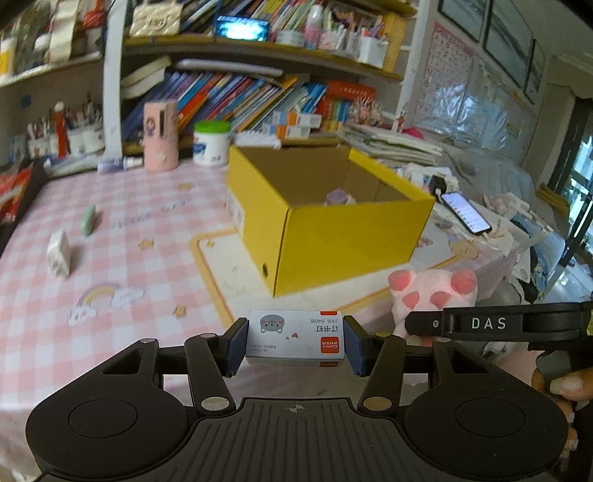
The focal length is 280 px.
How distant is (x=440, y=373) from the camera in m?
0.068

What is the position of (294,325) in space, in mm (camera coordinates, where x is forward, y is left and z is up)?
(140, 2, -36)

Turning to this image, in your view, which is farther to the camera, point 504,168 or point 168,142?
point 504,168

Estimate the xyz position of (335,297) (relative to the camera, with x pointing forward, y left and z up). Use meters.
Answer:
(0.347, -0.048, -0.052)

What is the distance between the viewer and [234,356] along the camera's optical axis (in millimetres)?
110

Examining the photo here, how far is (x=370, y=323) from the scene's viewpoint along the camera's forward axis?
327 mm

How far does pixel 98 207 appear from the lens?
0.424 m

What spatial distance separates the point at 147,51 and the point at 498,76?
7.751ft

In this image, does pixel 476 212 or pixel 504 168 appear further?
pixel 504 168

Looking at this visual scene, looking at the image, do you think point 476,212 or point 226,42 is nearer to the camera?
point 226,42

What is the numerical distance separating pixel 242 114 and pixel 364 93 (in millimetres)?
480

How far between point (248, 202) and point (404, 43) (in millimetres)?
958

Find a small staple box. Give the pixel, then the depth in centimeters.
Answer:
(295, 341), 13.4 centimeters

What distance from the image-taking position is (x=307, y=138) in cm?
83.9

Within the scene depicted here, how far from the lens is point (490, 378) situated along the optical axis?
2.37 inches

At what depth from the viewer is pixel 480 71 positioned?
1.305 m

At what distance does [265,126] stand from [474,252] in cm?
67.4

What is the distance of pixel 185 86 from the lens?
24.19 inches
